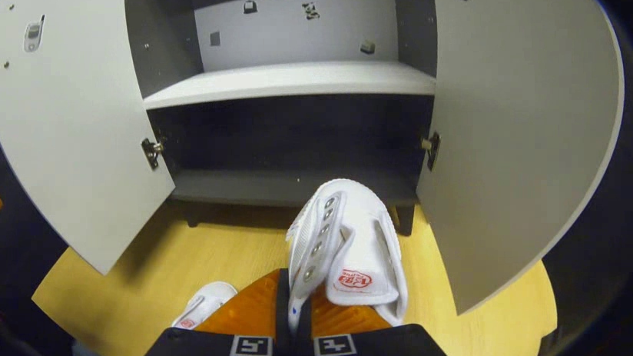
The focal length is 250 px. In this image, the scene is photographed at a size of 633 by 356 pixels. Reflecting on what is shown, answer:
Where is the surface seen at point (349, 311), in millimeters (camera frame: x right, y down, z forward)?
(17, 69, 97)

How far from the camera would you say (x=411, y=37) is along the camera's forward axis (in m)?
0.38

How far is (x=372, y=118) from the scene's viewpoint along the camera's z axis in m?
0.59

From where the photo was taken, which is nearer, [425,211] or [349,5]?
[425,211]

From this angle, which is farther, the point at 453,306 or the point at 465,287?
the point at 453,306

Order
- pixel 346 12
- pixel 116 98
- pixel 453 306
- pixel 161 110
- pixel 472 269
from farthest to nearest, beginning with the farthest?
pixel 346 12
pixel 161 110
pixel 453 306
pixel 116 98
pixel 472 269

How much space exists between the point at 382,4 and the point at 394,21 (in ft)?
0.18

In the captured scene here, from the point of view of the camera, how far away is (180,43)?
1.342 ft

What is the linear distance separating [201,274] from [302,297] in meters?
0.38

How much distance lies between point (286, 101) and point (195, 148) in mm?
258

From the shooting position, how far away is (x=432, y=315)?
30.7 centimetres

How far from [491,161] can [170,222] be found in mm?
613

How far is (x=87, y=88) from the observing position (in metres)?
0.19

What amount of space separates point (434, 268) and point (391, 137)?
0.34 m

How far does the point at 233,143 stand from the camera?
0.56 metres

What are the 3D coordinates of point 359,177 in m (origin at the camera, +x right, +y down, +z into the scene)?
(0.076, -0.001, 0.433)

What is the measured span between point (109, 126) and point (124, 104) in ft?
0.17

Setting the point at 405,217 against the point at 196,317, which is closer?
the point at 196,317

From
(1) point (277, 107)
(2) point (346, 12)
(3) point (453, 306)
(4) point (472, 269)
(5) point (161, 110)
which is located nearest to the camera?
(4) point (472, 269)

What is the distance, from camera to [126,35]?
234mm

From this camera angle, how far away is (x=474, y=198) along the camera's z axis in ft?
0.71

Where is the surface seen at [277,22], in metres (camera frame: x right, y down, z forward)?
(-0.080, -0.408, 0.461)

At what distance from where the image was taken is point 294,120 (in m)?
0.61
